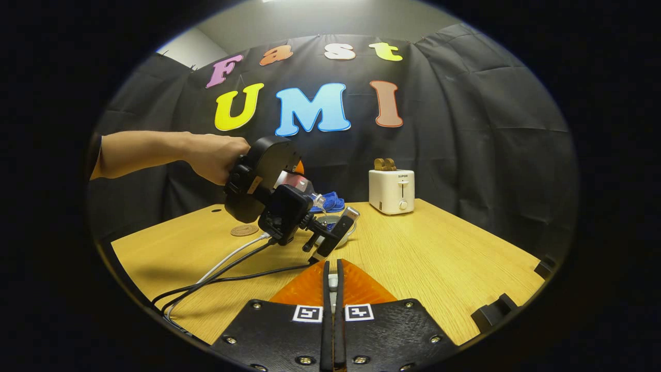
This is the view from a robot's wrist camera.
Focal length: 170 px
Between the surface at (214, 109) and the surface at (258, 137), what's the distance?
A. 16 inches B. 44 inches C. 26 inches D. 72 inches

A

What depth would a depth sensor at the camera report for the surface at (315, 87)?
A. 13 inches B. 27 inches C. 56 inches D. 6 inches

B

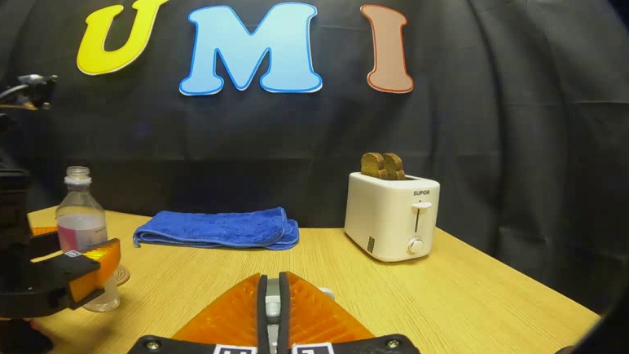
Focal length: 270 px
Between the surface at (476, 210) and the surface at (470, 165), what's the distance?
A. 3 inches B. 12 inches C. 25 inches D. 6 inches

D

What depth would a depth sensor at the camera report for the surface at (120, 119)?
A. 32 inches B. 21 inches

B

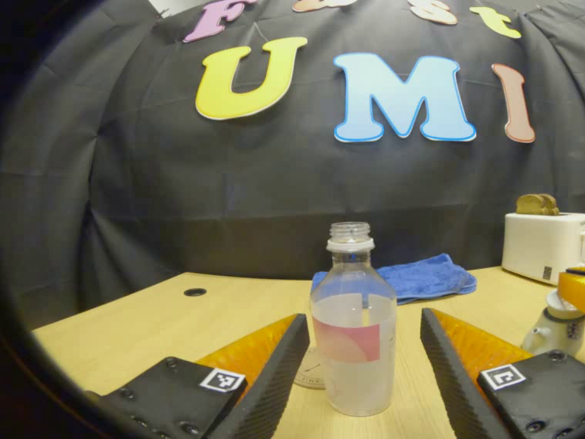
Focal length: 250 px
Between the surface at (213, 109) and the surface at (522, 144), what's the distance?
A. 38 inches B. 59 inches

A

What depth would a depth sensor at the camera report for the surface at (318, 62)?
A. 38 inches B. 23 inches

B

